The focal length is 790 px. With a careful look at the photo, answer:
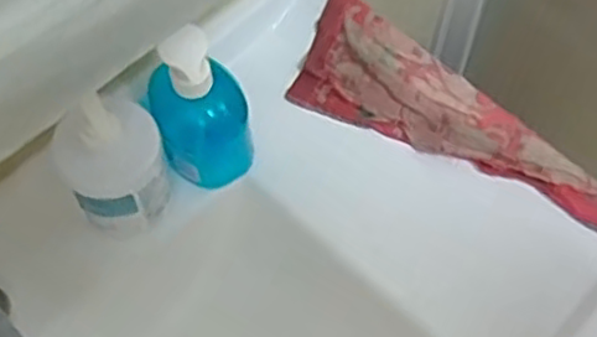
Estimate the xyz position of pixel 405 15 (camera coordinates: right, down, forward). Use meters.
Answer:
(0.138, -0.197, 1.021)

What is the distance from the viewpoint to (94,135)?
58.9 cm

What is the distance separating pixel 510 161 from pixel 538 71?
49.0 centimetres

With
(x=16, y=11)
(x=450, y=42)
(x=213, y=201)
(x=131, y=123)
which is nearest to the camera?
(x=16, y=11)

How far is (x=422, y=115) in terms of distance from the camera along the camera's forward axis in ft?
2.339

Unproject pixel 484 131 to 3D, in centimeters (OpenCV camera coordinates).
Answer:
(16.6, -3.3, 70.1)

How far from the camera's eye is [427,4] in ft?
3.336

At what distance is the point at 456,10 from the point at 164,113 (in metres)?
0.522

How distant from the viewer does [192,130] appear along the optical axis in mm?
670

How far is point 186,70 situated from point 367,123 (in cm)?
21.1

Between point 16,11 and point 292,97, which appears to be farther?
point 292,97

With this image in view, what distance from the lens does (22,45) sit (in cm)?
33.6

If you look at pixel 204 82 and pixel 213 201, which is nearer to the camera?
pixel 204 82

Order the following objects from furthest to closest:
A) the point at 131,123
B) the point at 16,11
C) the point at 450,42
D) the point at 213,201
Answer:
the point at 450,42 > the point at 213,201 > the point at 131,123 > the point at 16,11

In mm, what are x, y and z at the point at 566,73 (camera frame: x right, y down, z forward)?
(381, -135, 1117)

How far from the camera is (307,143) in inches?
28.85

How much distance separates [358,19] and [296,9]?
59mm

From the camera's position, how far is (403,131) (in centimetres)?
71.9

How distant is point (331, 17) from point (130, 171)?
0.265 m

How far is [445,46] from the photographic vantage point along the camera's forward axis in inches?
42.39

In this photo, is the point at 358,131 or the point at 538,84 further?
the point at 538,84

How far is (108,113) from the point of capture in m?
0.584
